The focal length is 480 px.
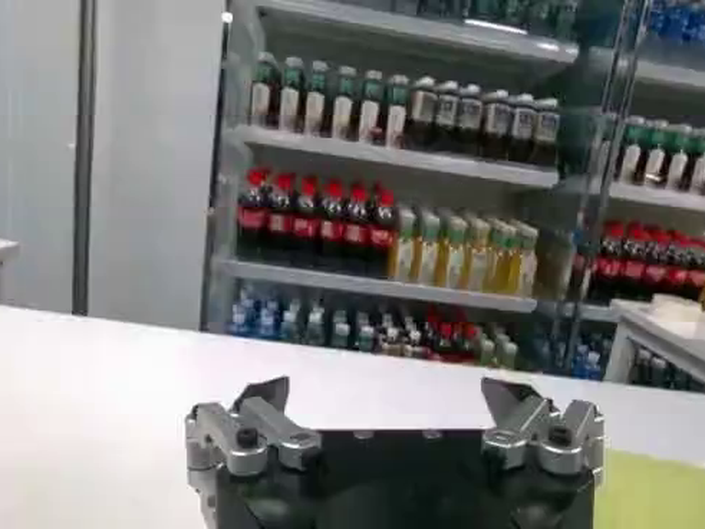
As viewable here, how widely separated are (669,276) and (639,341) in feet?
1.24

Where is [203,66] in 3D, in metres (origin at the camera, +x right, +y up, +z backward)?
(-0.551, 0.728, -1.761)

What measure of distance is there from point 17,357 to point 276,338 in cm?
87.6

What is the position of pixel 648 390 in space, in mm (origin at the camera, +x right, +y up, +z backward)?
(400, -170, -628)

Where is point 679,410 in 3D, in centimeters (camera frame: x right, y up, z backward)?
(40.7, -18.1, -57.5)

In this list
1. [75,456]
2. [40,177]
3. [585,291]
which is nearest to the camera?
[75,456]

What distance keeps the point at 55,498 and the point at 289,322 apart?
101.7 cm

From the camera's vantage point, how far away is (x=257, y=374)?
0.52m

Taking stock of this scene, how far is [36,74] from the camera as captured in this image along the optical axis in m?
1.76

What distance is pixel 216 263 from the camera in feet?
4.11

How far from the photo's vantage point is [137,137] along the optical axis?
1.80 m

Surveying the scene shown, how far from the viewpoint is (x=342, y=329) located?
4.452 ft

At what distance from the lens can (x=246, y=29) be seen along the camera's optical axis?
4.033 ft

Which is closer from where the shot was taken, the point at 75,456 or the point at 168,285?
the point at 75,456

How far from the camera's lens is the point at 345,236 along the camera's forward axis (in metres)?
1.31

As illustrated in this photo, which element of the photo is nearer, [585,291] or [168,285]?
[585,291]

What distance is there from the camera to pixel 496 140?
133.5 cm

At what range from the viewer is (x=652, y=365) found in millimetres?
1390

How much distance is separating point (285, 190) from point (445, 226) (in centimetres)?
46.8

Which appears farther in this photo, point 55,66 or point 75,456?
point 55,66

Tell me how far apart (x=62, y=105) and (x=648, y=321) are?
2.03 metres

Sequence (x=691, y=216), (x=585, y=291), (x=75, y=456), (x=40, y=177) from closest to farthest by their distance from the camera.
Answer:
(x=75, y=456)
(x=585, y=291)
(x=691, y=216)
(x=40, y=177)

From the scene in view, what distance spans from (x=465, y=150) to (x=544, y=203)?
0.29 meters
